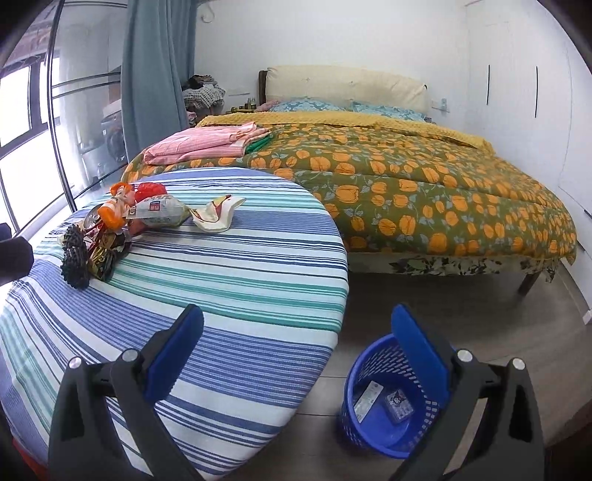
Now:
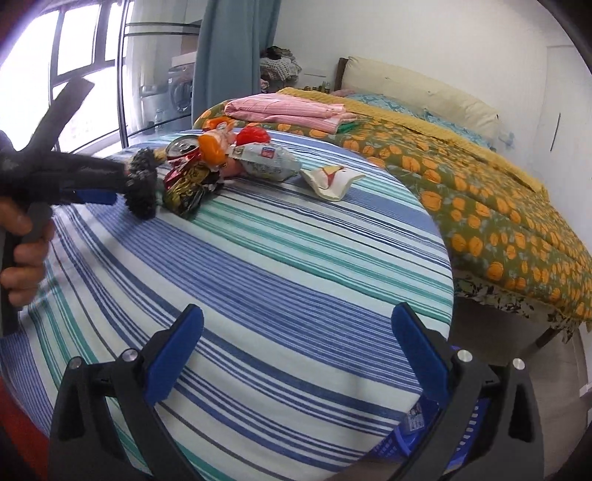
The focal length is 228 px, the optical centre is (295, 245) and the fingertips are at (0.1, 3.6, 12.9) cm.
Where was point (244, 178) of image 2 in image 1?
[149, 230]
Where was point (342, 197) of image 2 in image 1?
[229, 225]
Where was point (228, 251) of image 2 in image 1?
[130, 302]
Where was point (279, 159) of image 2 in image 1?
[165, 209]
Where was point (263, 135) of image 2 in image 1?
[154, 189]
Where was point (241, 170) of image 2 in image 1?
[144, 224]
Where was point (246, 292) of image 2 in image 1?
[140, 334]
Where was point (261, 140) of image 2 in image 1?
[152, 193]
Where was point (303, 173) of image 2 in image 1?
[194, 212]
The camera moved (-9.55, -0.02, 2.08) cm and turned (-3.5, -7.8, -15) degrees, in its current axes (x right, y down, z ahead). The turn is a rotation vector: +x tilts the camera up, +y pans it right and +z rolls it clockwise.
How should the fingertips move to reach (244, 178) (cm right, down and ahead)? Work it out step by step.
Same point in image 1: (149, 230)
Lens distortion: too large to triangulate
Depth ≈ 30.2 cm
Right of the camera ≈ -7.1 cm
Down from the camera ≈ -9.3 cm
From the fingertips = (right, down, depth) − fingertips = (-7.1, -9.3, 30.2) − (0.1, 3.6, 12.9) = (-7.2, -12.9, 17.3) cm
Between the fingers? no
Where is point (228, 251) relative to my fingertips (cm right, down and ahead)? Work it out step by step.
Same point in image 1: (130, 302)
Lens distortion: too large to triangulate
Depth ≈ 19.1 cm
Right of the camera ≈ -5.8 cm
Down from the camera ≈ 0.5 cm
From the fingertips = (right, down, depth) − fingertips = (-5.8, 0.5, 19.1) − (0.1, 3.6, 12.9) = (-5.9, -3.1, 6.2) cm
Between the fingers? no
